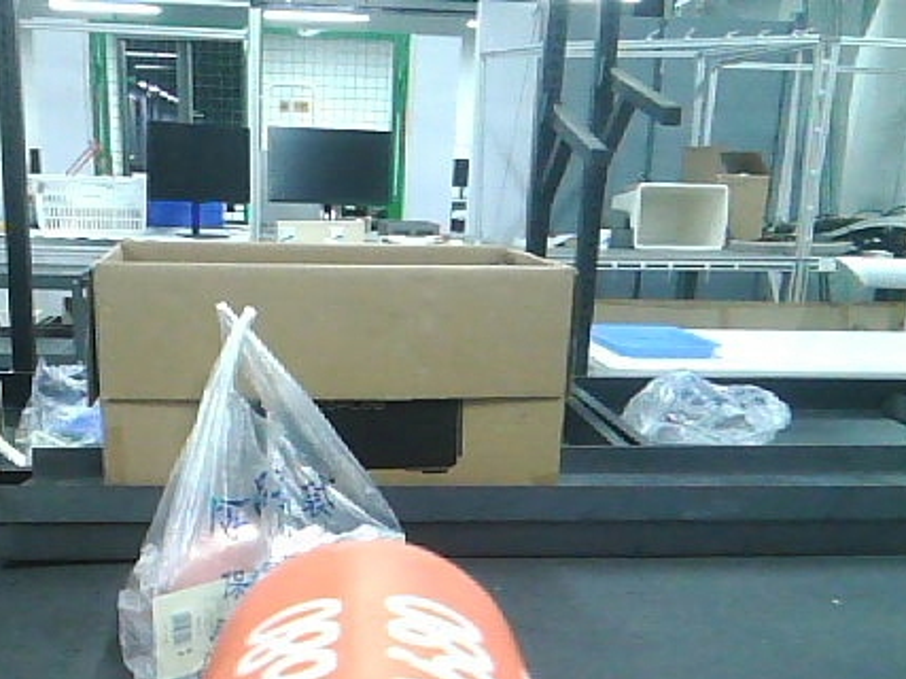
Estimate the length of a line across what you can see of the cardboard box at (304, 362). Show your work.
Actual size ≈ 43.4 cm
Endpoints: (98, 362), (565, 362)
Apparent size = 565 - 98 = 467 px
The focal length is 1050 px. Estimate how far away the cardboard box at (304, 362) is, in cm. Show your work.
Distance = focal length × actual size / apparent size = 1050 × 43.4 / 467 = 97.6 cm
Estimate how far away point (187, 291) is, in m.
0.928
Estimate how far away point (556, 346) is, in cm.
100.1
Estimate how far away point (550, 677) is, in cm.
80.3
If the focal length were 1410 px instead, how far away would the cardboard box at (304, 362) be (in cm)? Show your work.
Distance = focal length × actual size / apparent size = 1410 × 43.4 / 467 = 131.0 cm
